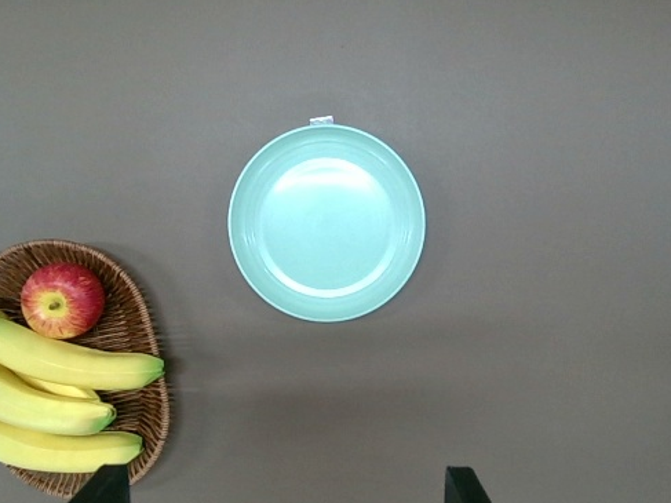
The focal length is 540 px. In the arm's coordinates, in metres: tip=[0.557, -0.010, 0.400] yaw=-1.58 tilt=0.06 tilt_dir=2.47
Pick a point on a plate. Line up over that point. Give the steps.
Plate: pixel (325, 222)
Going straight down, the gripper lands at: (327, 284)
Offset right in the image ~ -0.002 m
Offset up in the image ~ 0.063 m
Image right, in the arm's axes = (cos(yaw), sin(yaw)) = (cos(-1.58), sin(-1.58)) = (-0.009, -1.000)
Image up, in the arm's axes = (-sin(yaw), cos(yaw)) = (1.000, -0.009)
Move = offset right * image right + offset up * image up = -0.002 * (-0.009, -1.000) + 0.063 * (1.000, -0.009) = (0.063, 0.001) m
New position = tip + move = (0.557, -0.010) + (0.063, 0.001) = (0.620, -0.009) m
Length of the move = sqrt(0.063**2 + 0.001**2) = 0.063 m
Lined up before moving (within 0.02 m)? 0.063 >= 0.02, so no
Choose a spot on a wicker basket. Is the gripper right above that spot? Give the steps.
Wicker basket: pixel (123, 328)
Going straight down, the gripper lands at: (327, 284)
Offset right in the image ~ -0.216 m
Offset up in the image ~ -0.043 m
Image right, in the arm's axes = (cos(yaw), sin(yaw)) = (cos(-1.58), sin(-1.58)) = (-0.009, -1.000)
Image up, in the arm's axes = (-sin(yaw), cos(yaw)) = (1.000, -0.009)
Move = offset right * image right + offset up * image up = -0.216 * (-0.009, -1.000) + (-0.043) * (1.000, -0.009) = (-0.041, 0.216) m
New position = tip + move = (0.557, -0.010) + (-0.041, 0.216) = (0.516, 0.206) m
Length of the move = sqrt((-0.041)**2 + 0.216**2) = 0.220 m
Lined up (within 0.02 m)? 0.220 >= 0.02, so no
